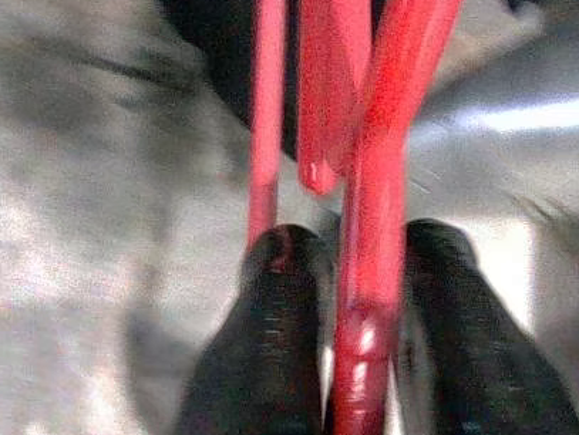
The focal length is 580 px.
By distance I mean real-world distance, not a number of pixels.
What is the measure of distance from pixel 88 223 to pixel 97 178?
66 mm

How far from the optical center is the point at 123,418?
685 millimetres

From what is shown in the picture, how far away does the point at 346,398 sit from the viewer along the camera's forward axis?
0.222 feet

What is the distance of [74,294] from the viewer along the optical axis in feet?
2.36

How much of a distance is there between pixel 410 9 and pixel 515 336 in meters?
0.04

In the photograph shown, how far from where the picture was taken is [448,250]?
7.8 centimetres

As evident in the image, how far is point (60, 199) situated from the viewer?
0.76 m

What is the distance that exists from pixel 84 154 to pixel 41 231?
0.396 ft

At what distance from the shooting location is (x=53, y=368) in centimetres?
68.8

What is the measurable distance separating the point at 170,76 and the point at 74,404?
462mm

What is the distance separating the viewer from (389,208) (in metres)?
0.07

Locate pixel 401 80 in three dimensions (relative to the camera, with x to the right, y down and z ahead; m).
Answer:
(0.013, -0.016, 0.068)

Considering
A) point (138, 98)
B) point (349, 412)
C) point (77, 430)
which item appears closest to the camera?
point (349, 412)

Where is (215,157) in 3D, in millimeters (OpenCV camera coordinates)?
(-104, -85, 828)

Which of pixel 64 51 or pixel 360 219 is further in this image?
pixel 64 51

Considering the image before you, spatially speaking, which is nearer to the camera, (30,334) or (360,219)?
(360,219)

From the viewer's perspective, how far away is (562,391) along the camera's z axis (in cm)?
6.0

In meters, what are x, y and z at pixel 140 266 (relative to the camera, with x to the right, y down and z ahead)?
(-0.190, 0.063, 0.750)

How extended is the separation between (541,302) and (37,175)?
2.369 ft

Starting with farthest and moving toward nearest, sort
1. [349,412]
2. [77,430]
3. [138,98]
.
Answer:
[138,98], [77,430], [349,412]

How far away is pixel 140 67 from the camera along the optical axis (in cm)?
84.8

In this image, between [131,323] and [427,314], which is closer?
[427,314]

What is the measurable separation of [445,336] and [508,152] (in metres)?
0.27
